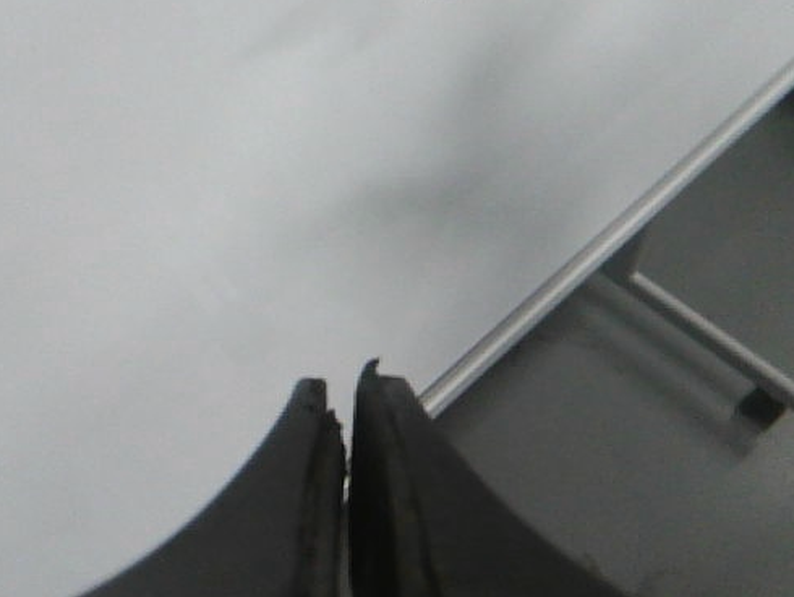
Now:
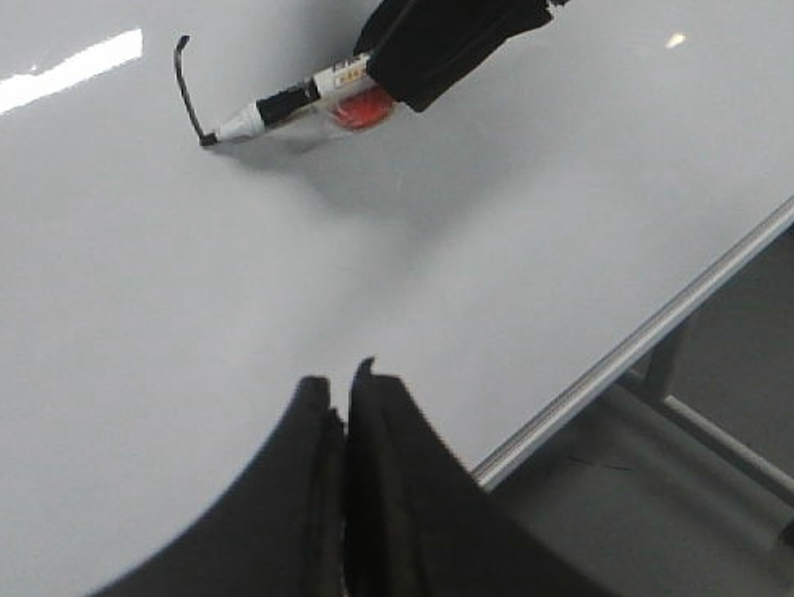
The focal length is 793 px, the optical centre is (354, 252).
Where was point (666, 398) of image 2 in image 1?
[633, 275]
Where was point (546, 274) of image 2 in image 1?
[527, 166]
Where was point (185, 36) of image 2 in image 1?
out of view
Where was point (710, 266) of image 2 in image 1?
[696, 152]
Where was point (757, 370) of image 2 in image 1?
[724, 248]
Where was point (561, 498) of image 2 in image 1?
[528, 376]
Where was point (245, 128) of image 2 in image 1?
moved
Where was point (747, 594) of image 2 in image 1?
[703, 462]
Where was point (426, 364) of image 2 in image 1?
[399, 265]
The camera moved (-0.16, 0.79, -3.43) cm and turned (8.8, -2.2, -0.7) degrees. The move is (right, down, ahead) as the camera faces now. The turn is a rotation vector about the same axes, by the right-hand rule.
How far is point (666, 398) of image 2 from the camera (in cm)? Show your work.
Match in image 1: (633, 275)
Lens distortion: small
Without the rotation = (633, 275) rotated by (-8.8, 2.2, 0.7) degrees = (672, 403)
Disparity in x = 672 - 666 = 6 px, too small to triangulate
Depth ~ 132.9 cm
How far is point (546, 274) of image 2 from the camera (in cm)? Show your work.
Match in image 1: (527, 166)
Lens distortion: small
Without the rotation = (527, 166) rotated by (-8.8, 2.2, 0.7) degrees = (559, 290)
Disparity in y = 290 - 274 = 16 px
Pixels from centre = 290 - 252 = 38 px
Depth = (focal length * move down - pixels from centre * move ahead) / disparity = (793 * 0.79 - 38 * (-3.43)) / 16 = (626.47 - (-130.34)) / 16 = 756.81 / 16 = 47.3 cm
